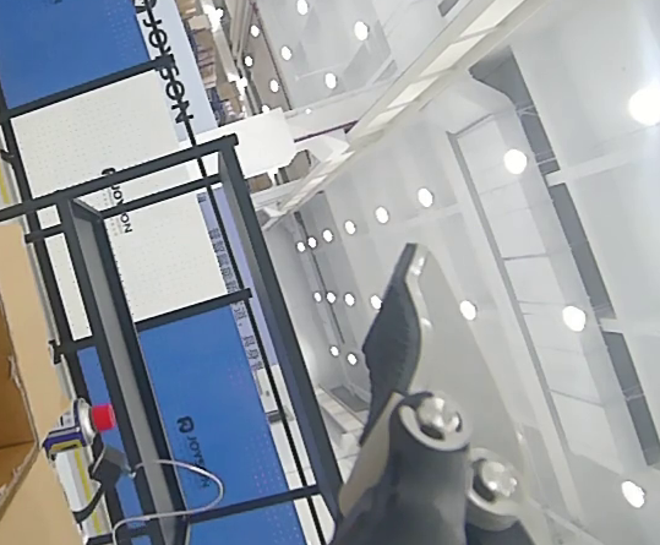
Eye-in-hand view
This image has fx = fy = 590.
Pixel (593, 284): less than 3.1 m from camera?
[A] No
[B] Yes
A

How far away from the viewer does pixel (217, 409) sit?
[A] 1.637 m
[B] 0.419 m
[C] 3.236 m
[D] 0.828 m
C

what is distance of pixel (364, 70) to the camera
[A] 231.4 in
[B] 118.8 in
A

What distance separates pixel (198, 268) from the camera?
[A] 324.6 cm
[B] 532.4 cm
A

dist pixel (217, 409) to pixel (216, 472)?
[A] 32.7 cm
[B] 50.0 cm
A

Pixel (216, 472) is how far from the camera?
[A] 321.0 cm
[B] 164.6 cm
A

